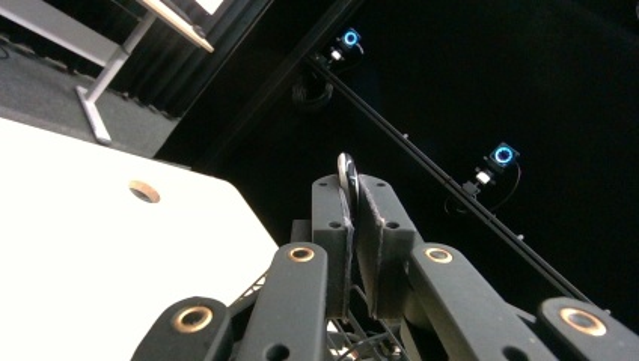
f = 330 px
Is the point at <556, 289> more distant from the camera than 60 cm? Yes.
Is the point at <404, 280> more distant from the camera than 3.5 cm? Yes.
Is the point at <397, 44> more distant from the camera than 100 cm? Yes.
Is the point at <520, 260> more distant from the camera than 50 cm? Yes.
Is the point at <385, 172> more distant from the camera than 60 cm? Yes.
